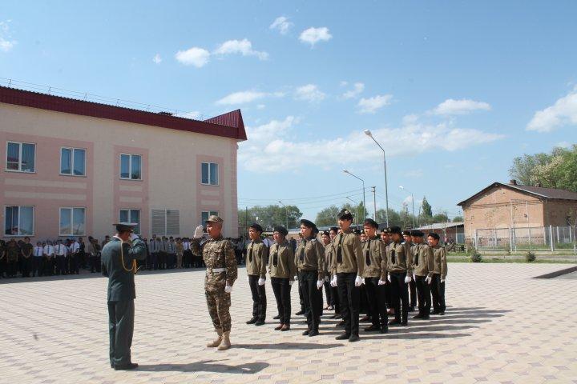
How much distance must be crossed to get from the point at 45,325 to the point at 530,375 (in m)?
8.58

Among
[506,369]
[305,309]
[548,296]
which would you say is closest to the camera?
[506,369]

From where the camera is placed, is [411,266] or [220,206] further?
[220,206]

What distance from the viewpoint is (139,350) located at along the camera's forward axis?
287 inches

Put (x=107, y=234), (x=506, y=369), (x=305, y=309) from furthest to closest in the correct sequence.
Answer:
(x=107, y=234) > (x=305, y=309) > (x=506, y=369)

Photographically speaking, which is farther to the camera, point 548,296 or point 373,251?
point 548,296

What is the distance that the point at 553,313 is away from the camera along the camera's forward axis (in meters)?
9.57

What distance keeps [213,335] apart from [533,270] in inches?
661

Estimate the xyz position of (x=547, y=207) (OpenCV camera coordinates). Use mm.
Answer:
(25786, 1554, 47969)

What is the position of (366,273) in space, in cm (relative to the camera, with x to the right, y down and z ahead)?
(140, 145, 862)

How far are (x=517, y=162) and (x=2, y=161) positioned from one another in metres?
76.9

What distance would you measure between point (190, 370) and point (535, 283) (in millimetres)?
12946

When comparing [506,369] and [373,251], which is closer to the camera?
[506,369]

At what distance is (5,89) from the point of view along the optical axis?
2228 cm

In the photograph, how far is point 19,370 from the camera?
20.8 ft

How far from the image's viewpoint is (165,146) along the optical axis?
28359 mm

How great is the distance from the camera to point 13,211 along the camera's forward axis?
22484 mm

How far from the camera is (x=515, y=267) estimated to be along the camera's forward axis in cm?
2194

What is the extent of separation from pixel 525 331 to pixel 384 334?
2265 millimetres

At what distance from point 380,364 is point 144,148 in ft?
77.7

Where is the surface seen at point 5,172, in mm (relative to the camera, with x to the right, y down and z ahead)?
(-13097, -908, 22297)

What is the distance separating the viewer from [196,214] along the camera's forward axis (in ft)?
96.5

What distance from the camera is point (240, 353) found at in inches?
273
